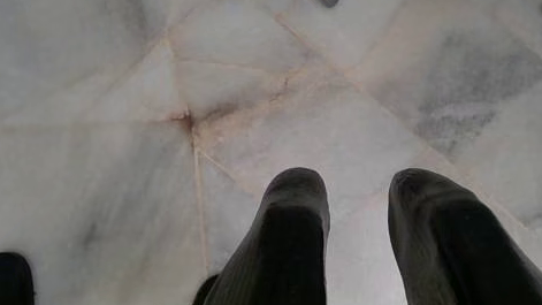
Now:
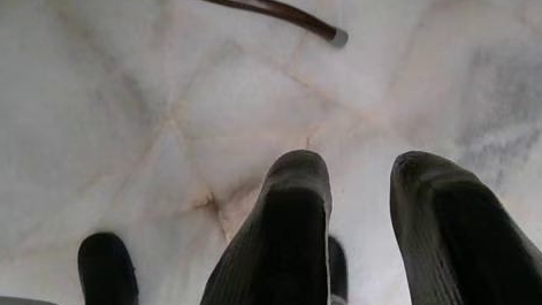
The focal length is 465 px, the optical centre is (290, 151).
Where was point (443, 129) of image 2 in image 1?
[409, 95]
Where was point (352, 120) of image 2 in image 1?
[329, 71]
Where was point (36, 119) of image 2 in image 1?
[41, 14]
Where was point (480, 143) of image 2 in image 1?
[440, 113]
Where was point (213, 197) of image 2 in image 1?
[190, 113]
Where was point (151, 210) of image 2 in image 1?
[130, 114]
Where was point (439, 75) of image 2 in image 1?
[413, 48]
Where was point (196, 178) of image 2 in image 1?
[177, 94]
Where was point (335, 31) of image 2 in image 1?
out of view
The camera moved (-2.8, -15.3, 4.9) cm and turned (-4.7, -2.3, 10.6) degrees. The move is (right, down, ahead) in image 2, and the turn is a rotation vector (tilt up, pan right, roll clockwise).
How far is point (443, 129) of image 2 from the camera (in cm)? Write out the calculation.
Match in image 1: (409, 95)
Lens distortion: small
Corrected for the turn = (409, 95) rotated by (4.7, 2.3, -10.6) degrees = (415, 32)
Shift in y = 32 - 129 = -97 px
Pixels from centre = 32 - 151 = -119 px
Depth = (focal length · move down - pixels from centre · move ahead) / shift = (465 · (-15.3) - (-119) · 4.9) / (-97) = (-7114.5 - (-583.1)) / (-97) = -6531.4 / (-97) = 67.3 cm
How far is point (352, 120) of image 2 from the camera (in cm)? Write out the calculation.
Match in image 1: (329, 71)
Lens distortion: small
Corrected for the turn = (329, 71) rotated by (4.7, 2.3, -10.6) degrees = (329, 23)
Shift in y = 23 - 120 = -97 px
Pixels from centre = 23 - 151 = -128 px
Depth = (focal length · move down - pixels from centre · move ahead) / shift = (465 · (-15.3) - (-128) · 4.9) / (-97) = (-7114.5 - (-627.2)) / (-97) = -6487.3 / (-97) = 66.9 cm
